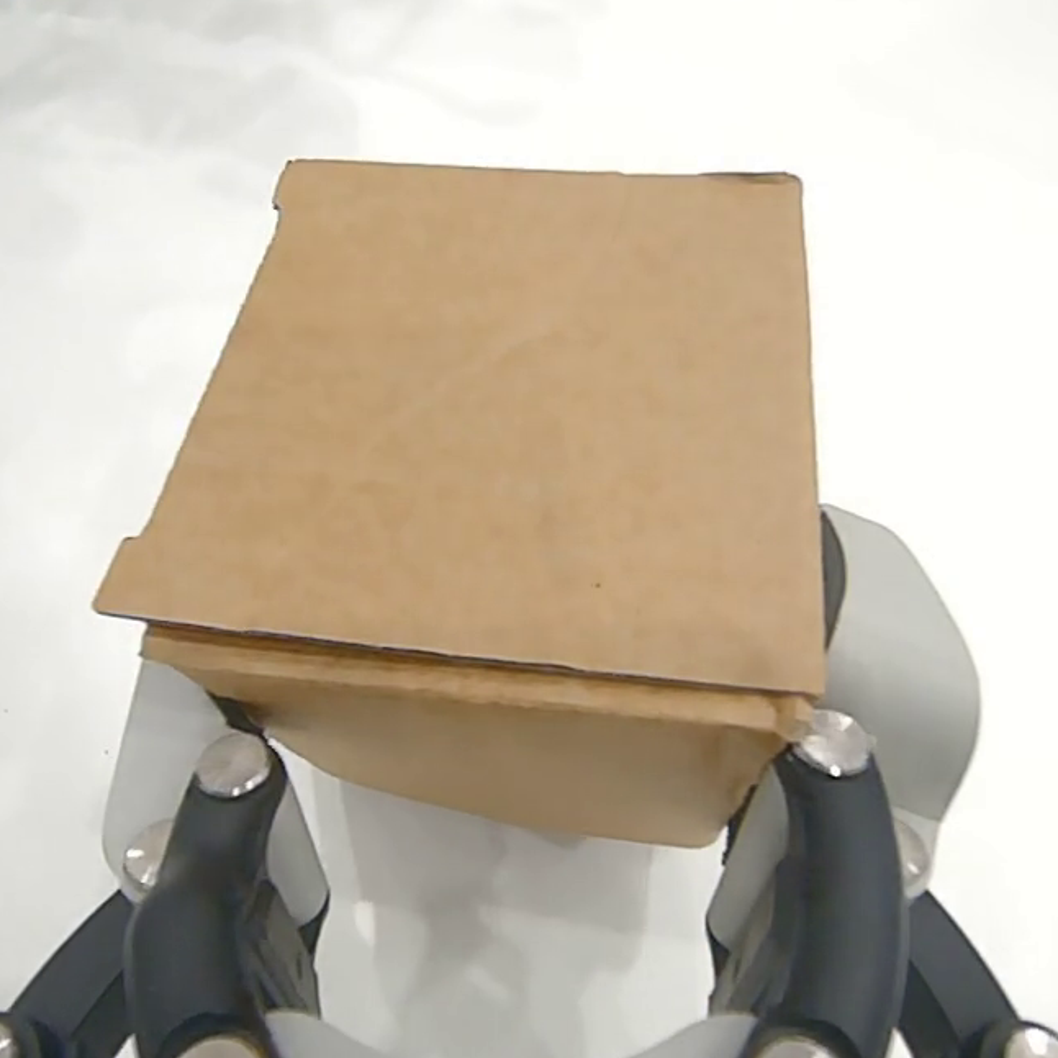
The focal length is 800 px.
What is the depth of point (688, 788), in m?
0.100
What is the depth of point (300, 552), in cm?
8.9
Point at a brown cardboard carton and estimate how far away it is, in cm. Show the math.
Position in the image: (505, 443)
Opposite edges: (161, 493), (819, 513)
Span in pixels = √((819 − 161)² + (513 − 493)²) = 658 px
Actual span ≈ 7.6 cm
Distance from the camera = focal length × actual span ÷ span in pixels = 800 × 7.6 ÷ 658 = 9.2 cm
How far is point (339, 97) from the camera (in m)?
0.253
